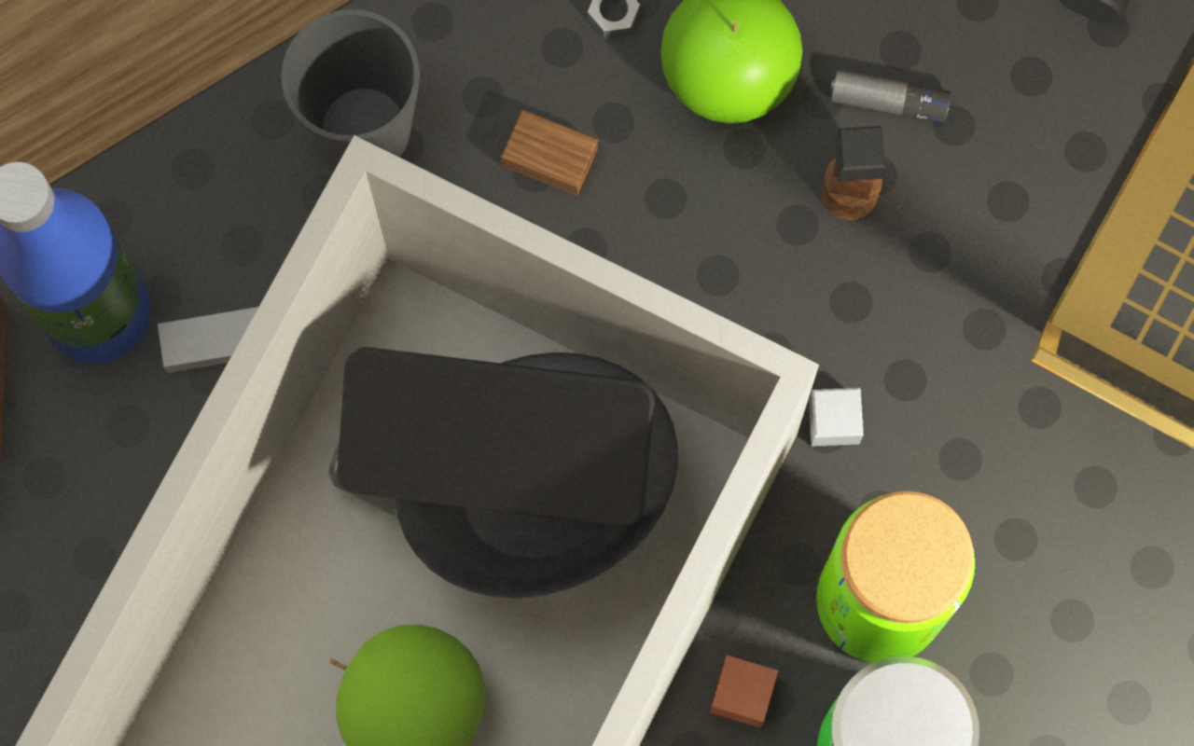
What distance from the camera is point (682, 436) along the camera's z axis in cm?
162.3

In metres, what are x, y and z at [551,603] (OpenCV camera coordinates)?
(-0.024, 0.125, 1.602)

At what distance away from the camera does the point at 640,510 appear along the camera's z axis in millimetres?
1499

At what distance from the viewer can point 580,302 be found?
1520 mm

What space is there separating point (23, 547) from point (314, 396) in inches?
7.01

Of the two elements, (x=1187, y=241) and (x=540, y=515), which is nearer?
(x=540, y=515)

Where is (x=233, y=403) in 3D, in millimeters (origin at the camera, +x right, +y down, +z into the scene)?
(-179, 15, 1457)

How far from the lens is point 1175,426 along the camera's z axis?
1.425 metres

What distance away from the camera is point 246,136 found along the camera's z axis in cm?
166.6

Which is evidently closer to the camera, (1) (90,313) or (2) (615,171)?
(1) (90,313)

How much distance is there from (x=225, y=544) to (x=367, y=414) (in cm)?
13.8

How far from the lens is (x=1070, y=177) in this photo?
1.660 meters

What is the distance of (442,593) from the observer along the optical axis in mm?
1604

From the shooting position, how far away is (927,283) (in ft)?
5.399

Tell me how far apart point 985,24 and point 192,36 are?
2.917 feet

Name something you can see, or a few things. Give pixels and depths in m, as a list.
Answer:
- cup [353, 81]: 1.657 m
- cube [836, 417]: 1.602 m

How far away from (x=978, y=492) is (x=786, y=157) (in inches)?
8.56

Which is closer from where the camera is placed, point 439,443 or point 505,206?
point 439,443
